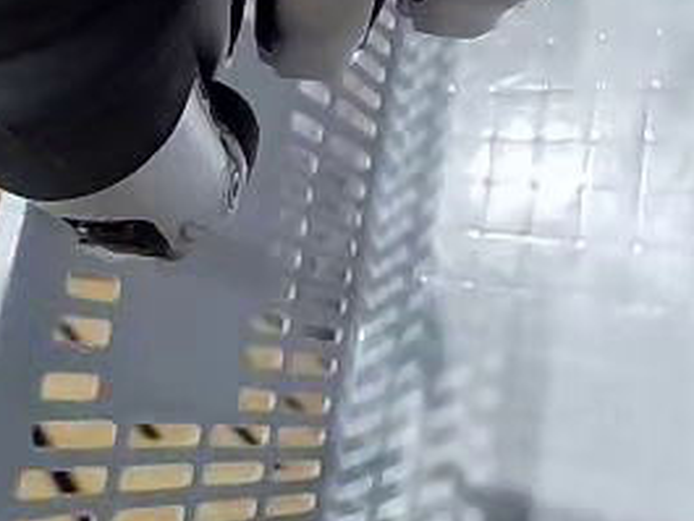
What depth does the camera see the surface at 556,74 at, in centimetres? ~31.2 centimetres
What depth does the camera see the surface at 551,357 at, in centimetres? ~30.2 centimetres
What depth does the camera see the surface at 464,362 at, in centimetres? ~31.3 centimetres
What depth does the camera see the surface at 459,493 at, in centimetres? ~30.8 centimetres
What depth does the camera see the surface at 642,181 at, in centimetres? ~29.7 centimetres
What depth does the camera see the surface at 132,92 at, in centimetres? ~7.3 centimetres
